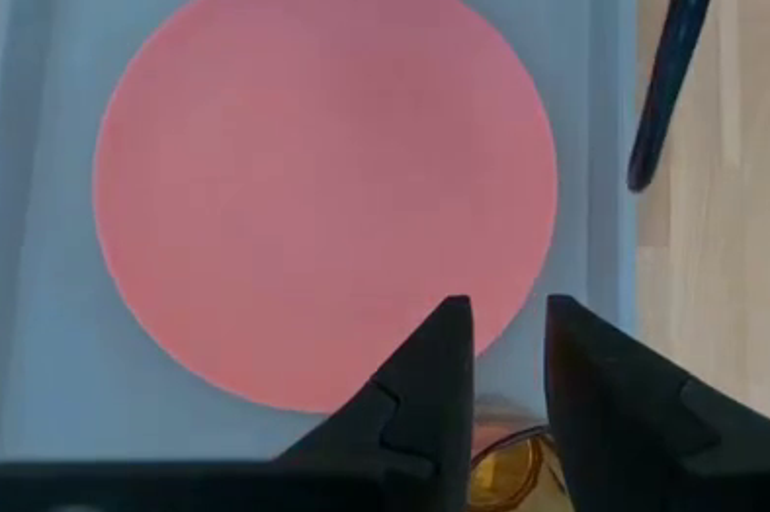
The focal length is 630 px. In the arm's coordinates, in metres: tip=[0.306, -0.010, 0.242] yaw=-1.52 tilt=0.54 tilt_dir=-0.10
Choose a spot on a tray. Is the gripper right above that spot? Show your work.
Tray: pixel (63, 389)
Going straight down, the gripper lands at: (418, 333)
Gap right in the picture ≈ -0.187 m
Gap up in the picture ≈ -0.031 m
Picture right, in the arm's axes = (cos(yaw), sin(yaw)) = (cos(-1.52), sin(-1.52)) = (0.051, -0.999)
Picture up, in the arm's axes = (-sin(yaw), cos(yaw)) = (0.999, 0.051)
Move = gap right × picture right + gap up × picture up = -0.187 × (0.051, -0.999) + (-0.031) × (0.999, 0.051) = (-0.041, 0.185) m
New position = tip + move = (0.306, -0.010) + (-0.041, 0.185) = (0.265, 0.175) m
Distance to move = √((-0.041)² + 0.185²) = 0.189 m
Lined up (within 0.02 m)? 0.189 ≥ 0.02, so no
